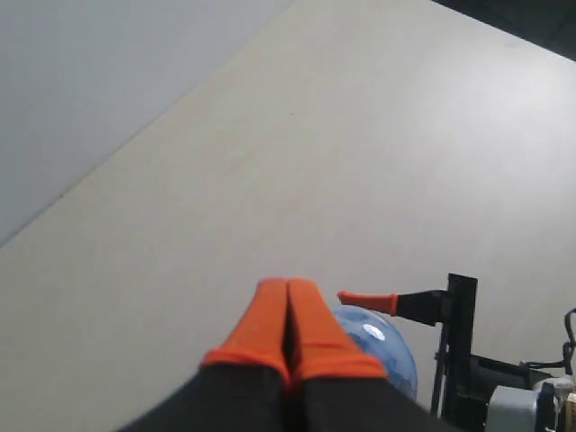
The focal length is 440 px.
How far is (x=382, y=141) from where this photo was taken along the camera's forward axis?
0.599m

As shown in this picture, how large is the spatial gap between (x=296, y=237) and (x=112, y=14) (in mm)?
313

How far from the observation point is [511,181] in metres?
0.568

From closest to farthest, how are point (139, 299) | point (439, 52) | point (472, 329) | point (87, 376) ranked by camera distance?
point (472, 329)
point (87, 376)
point (139, 299)
point (439, 52)

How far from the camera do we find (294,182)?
56.2 centimetres

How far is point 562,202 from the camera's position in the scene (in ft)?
1.809

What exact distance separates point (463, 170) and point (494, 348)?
22.3 cm

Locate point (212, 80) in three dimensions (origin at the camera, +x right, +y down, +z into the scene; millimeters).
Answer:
(-109, -171, 656)

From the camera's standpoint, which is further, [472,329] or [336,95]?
[336,95]

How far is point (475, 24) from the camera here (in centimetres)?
73.1

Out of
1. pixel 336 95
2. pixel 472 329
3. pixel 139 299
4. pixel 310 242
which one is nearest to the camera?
pixel 472 329

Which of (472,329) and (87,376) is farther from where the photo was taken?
(87,376)

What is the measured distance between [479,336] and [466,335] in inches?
6.86

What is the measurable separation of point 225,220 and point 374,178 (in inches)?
7.75

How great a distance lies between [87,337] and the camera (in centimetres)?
45.7

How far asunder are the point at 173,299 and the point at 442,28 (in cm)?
59.1

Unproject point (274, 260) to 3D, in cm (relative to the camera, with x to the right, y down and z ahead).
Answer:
(-1.4, 7.3, 50.4)

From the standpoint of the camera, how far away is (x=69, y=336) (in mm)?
458

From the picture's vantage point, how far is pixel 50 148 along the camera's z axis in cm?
49.4

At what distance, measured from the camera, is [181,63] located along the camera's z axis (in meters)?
0.596

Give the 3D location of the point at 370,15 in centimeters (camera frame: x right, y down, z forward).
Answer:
(13.9, -30.0, 74.1)

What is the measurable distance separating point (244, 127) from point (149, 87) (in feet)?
0.430

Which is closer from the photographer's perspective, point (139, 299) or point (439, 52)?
point (139, 299)
